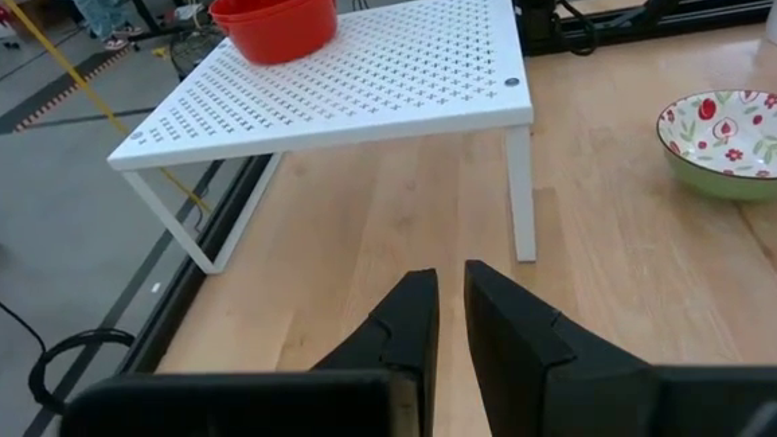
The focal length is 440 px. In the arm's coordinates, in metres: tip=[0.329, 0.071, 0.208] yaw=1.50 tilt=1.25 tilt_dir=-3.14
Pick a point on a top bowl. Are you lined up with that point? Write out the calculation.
Top bowl: pixel (745, 139)
Where the gripper would land if it went straight down: below the picture
Offset right in the picture: about 0.263 m
Offset up in the picture: about 0.262 m
Picture right, in the arm's axes = (cos(yaw), sin(yaw)) = (cos(1.50), sin(1.50)) = (0.071, 0.997)
Picture up, in the arm's axes = (-sin(yaw), cos(yaw)) = (-0.997, 0.071)
Move = offset right * picture right + offset up * picture up = 0.263 * (0.071, 0.997) + 0.262 * (-0.997, 0.071) = (-0.243, 0.281) m
New position = tip + move = (0.329, 0.071) + (-0.243, 0.281) = (0.086, 0.352) m
Distance to move = sqrt((-0.243)^2 + 0.281^2) = 0.371 m
Lined up (within 0.02 m)? 0.371 >= 0.02, so no
